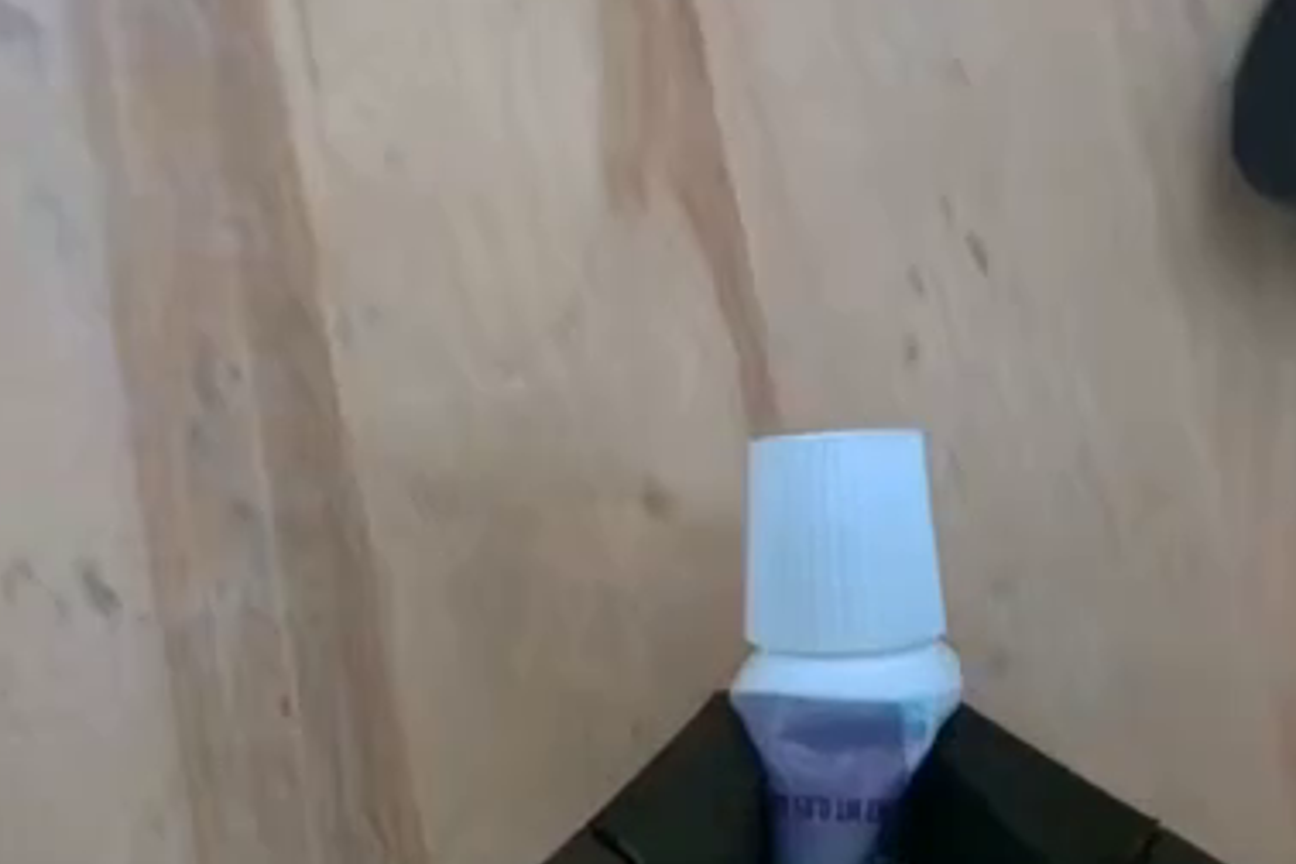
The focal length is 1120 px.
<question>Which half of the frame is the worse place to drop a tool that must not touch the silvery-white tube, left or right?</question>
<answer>right</answer>
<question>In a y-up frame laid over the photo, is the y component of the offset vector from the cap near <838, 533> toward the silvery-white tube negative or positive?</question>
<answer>negative</answer>
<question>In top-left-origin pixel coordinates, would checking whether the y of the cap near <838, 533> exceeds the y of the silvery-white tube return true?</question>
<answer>no</answer>
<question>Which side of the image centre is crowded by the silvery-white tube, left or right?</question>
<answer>right</answer>
